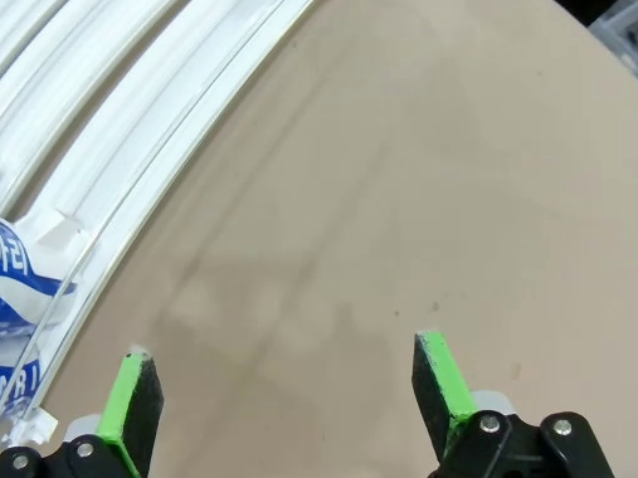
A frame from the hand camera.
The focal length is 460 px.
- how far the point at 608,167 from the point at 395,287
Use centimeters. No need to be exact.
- about 22 cm
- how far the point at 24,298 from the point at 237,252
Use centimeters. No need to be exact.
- about 12 cm
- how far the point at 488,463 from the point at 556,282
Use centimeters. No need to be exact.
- about 26 cm
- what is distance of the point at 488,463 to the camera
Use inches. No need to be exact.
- about 3 in
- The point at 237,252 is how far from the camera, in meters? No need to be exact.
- about 0.26 m
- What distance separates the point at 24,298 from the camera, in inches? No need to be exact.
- about 7 in
